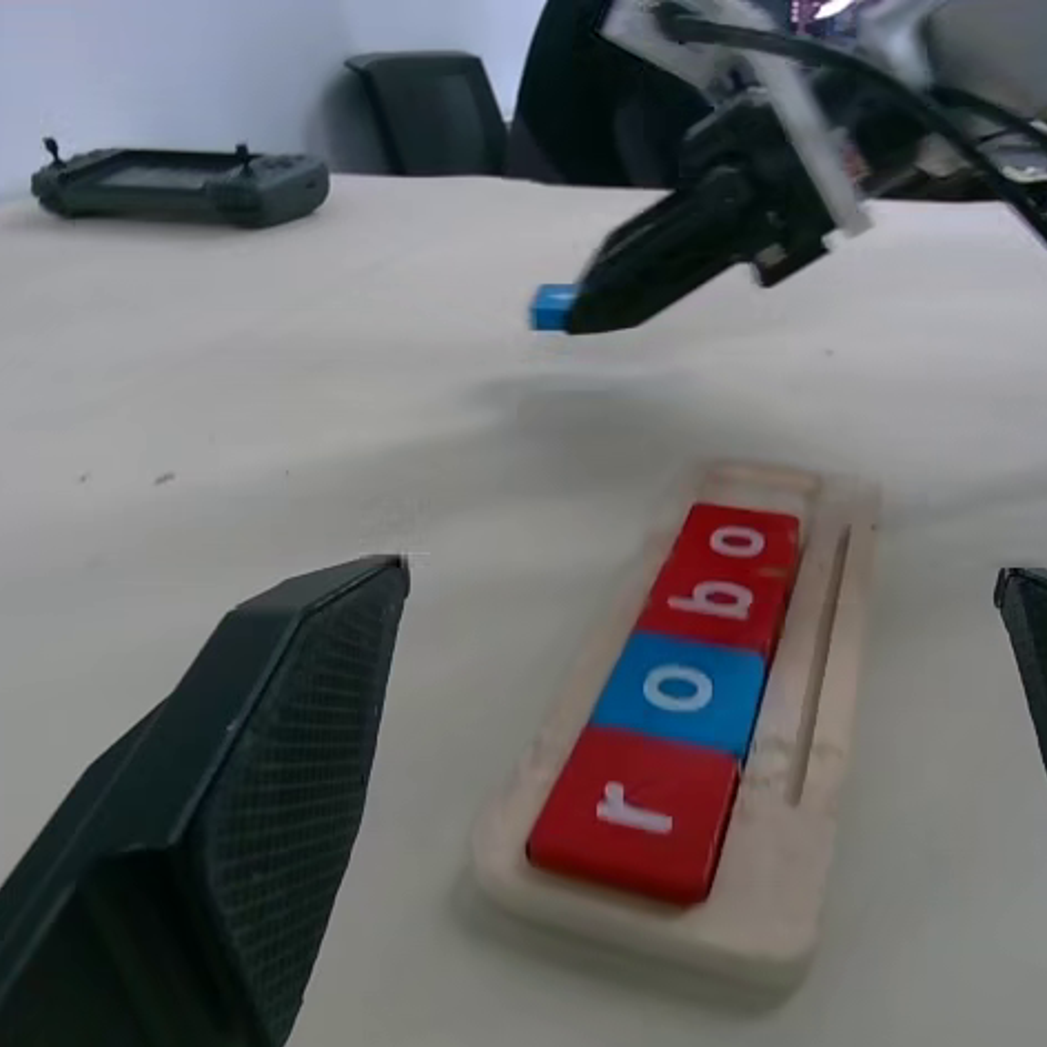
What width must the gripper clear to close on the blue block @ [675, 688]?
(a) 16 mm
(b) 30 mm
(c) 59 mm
b

